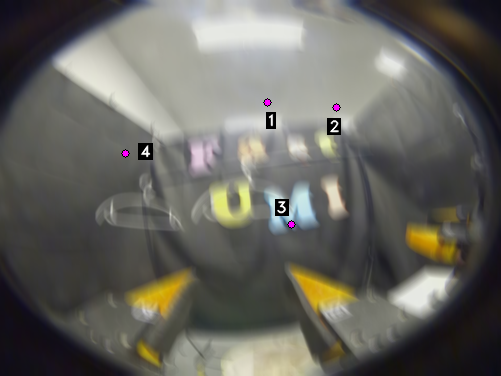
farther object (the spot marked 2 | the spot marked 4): the spot marked 2
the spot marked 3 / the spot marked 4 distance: 136 cm
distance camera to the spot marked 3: 112 cm
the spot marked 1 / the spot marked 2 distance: 122 cm
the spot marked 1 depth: 235 cm
